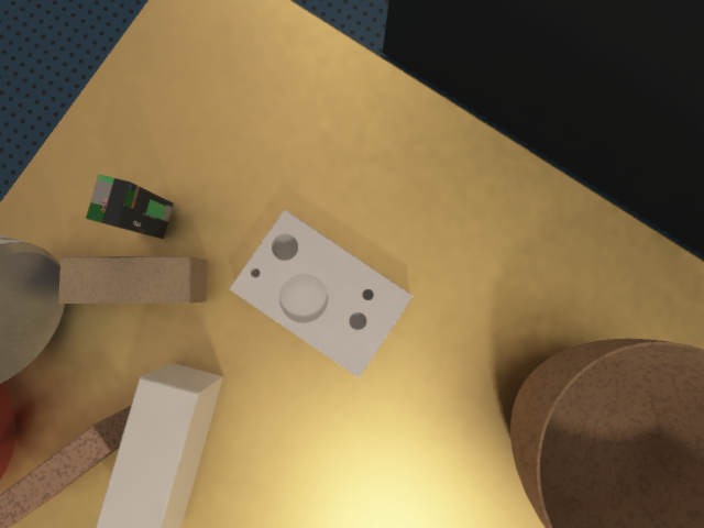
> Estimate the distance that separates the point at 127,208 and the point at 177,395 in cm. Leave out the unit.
11
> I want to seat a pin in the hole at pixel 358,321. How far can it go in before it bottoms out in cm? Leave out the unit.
1
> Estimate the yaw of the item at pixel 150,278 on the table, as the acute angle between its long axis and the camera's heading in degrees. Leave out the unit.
89
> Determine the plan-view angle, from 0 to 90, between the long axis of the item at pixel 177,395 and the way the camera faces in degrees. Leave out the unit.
14
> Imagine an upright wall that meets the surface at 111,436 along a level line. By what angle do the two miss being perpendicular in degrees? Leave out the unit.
90
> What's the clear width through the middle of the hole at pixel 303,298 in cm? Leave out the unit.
3
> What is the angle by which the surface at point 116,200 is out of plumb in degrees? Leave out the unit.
89
